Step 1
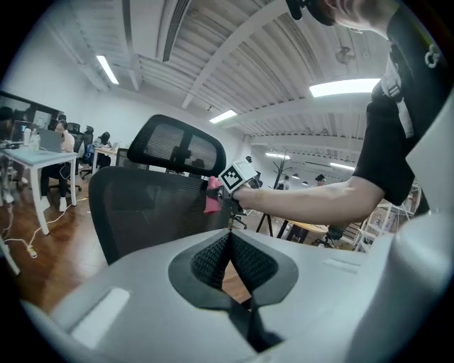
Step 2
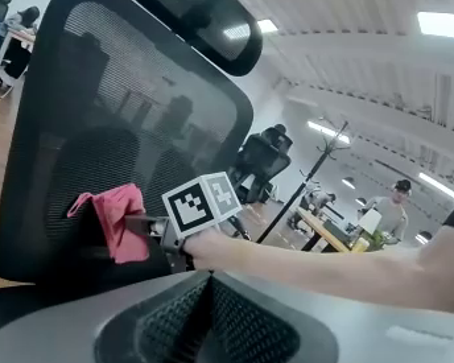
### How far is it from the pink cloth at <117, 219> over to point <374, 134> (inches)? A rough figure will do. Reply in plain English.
The distance is about 194 inches.

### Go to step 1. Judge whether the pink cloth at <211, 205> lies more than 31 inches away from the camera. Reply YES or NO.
NO

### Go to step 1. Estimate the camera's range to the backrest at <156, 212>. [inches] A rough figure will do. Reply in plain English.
About 10 inches.

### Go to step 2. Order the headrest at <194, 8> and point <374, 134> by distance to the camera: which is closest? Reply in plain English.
The nearer one is the headrest at <194, 8>.

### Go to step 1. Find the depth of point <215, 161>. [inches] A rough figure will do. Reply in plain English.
Approximately 16 inches.

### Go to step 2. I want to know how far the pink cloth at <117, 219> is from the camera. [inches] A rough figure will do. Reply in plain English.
Somewhere near 12 inches.

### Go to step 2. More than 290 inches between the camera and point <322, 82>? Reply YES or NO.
NO

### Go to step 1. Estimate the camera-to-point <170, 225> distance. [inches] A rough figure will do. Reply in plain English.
Its depth is about 12 inches.

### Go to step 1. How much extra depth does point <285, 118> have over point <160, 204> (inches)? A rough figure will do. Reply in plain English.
83 inches farther.

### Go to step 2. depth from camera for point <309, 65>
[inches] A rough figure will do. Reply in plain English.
Depth: 127 inches.

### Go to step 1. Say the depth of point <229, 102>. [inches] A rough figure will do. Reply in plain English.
Roughly 101 inches.

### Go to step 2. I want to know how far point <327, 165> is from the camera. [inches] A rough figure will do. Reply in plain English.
Roughly 206 inches from the viewpoint.

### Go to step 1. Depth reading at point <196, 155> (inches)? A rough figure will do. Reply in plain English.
I'd say 14 inches.

